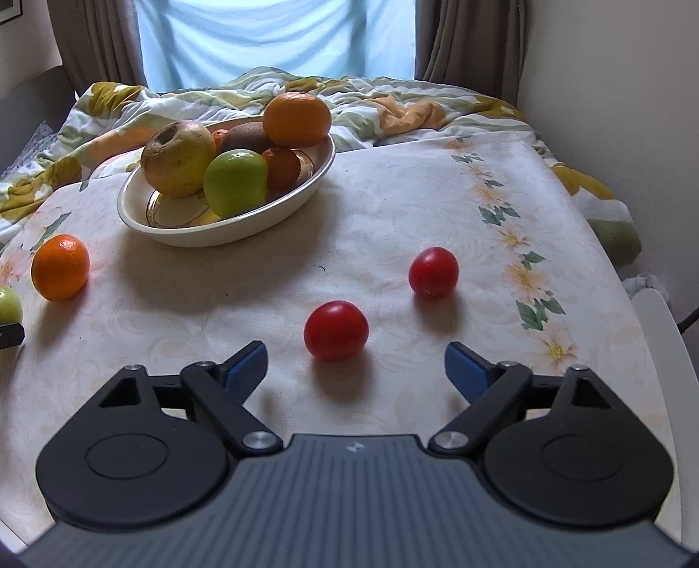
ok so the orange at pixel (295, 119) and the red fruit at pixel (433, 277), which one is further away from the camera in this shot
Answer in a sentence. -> It would be the orange.
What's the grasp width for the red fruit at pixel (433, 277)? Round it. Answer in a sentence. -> It's about 0.03 metres across.
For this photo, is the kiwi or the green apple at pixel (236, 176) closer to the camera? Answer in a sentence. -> Pretty sure it's the green apple.
